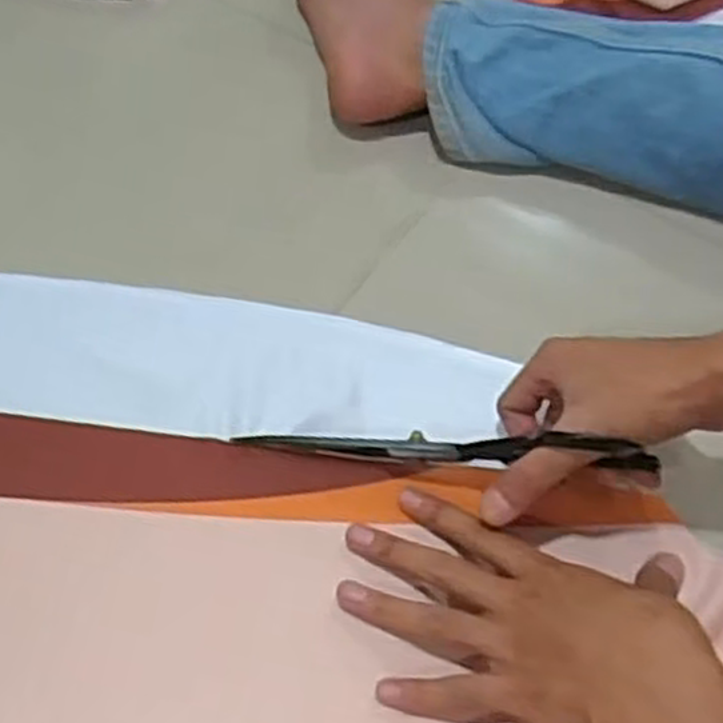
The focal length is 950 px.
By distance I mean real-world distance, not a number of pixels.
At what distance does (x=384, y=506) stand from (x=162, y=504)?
0.406 feet

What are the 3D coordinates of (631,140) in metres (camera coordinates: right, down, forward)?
(0.176, -0.146, 0.631)

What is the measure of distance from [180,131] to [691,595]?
426 millimetres

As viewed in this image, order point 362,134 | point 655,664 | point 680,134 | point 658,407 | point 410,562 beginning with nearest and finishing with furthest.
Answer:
point 655,664, point 658,407, point 410,562, point 680,134, point 362,134

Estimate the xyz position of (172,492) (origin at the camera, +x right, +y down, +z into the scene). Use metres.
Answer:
(-0.106, 0.073, 0.535)

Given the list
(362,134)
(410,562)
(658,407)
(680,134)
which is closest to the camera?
(658,407)

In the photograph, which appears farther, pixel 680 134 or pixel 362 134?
pixel 362 134

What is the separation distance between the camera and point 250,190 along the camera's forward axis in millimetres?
639

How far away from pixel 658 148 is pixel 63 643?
467 mm

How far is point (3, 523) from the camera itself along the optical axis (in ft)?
1.712

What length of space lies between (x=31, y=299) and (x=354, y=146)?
0.253 m

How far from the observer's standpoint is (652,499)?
21.72 inches

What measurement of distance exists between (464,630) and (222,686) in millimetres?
124

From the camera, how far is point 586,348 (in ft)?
1.677

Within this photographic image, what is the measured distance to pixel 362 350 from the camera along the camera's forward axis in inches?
22.97

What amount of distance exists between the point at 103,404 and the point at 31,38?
13.37 inches

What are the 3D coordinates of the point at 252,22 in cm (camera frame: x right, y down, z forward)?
(-8.9, -27.8, 74.9)

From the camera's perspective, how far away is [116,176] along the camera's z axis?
0.638 metres

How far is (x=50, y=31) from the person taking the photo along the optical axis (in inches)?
28.51

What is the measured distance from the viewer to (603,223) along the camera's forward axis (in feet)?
2.167

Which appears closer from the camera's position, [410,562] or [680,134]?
[410,562]

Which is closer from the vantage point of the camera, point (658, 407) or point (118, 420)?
point (658, 407)

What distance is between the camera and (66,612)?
503mm
